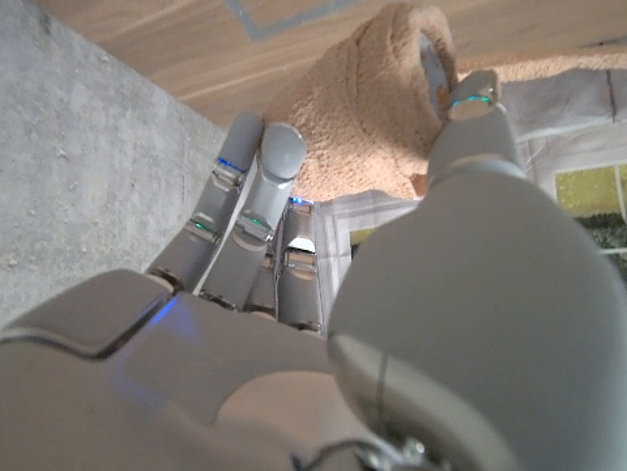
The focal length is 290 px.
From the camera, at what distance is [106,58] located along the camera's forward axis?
424mm

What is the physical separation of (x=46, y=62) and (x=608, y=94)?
0.83 meters

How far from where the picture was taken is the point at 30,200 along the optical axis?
317mm

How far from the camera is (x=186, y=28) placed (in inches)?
15.68

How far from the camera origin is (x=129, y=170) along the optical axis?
0.45m

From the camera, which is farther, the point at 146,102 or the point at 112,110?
the point at 146,102

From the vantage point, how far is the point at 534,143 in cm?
56.1

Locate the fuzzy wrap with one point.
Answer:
(363, 111)

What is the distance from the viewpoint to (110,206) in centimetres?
41.7

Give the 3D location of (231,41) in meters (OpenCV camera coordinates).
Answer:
(-0.125, -0.268, 0.433)

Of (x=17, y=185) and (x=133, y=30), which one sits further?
(x=133, y=30)

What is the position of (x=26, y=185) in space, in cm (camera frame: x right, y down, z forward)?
(-34.8, -5.7, 31.4)

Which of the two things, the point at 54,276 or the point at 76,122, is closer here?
the point at 54,276

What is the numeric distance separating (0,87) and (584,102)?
834 millimetres

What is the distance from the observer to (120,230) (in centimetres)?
43.1

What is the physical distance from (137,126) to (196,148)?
0.493 feet

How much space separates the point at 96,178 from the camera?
15.65 inches

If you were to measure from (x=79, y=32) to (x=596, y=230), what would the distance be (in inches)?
32.64
